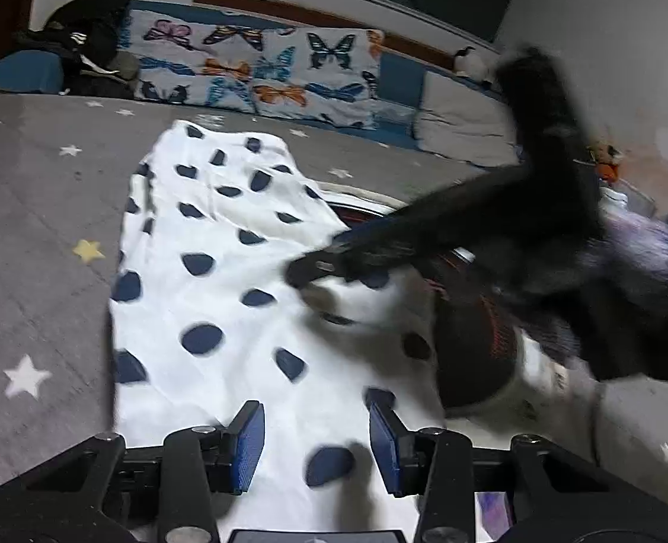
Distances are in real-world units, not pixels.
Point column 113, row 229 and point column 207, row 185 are 9.0 cm apart.
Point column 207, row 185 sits 34.8 cm from the camera.
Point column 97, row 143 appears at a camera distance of 38.6 cm.
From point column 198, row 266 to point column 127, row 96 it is 140.7 cm.
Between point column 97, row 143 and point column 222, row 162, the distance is 13.9 cm.
